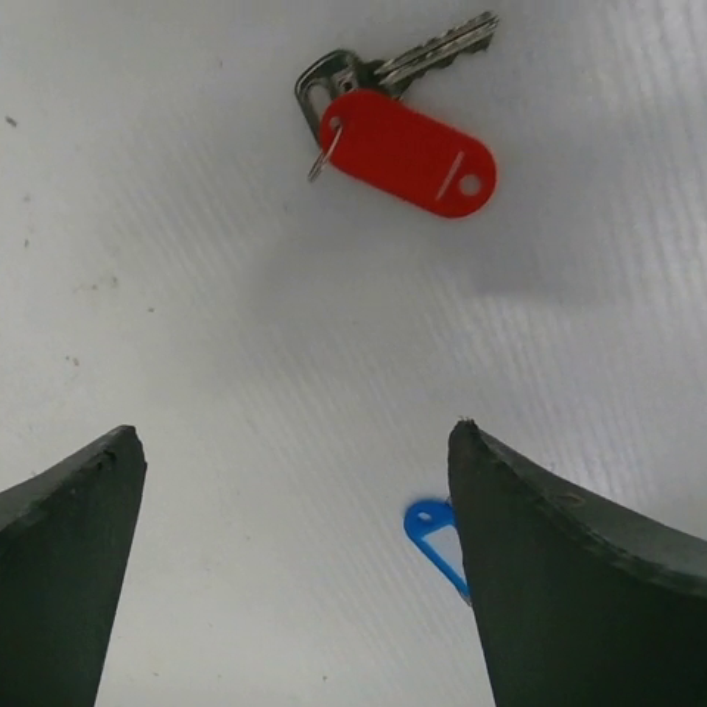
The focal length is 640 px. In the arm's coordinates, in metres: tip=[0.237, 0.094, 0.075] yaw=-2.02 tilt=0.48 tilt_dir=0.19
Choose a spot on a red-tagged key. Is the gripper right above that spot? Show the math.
Red-tagged key: at (405, 153)
Where the gripper would land: (353, 328)
Gap right in the picture: about 0.013 m
Gap up in the picture: about 0.055 m
Picture right, in the arm's axes = (cos(yaw), sin(yaw)) = (cos(-2.02), sin(-2.02)) = (-0.434, -0.901)
Picture up, in the arm's axes = (-sin(yaw), cos(yaw)) = (0.901, -0.434)
Move = gap right * picture right + gap up * picture up = 0.013 * (-0.434, -0.901) + 0.055 * (0.901, -0.434) = (0.044, -0.036) m
Target = tip + move = (0.237, 0.094) + (0.044, -0.036) = (0.281, 0.058) m
Distance to move = sqrt(0.044^2 + (-0.036)^2) = 0.057 m
Lined up (within 0.02 m)? 0.057 >= 0.02, so no
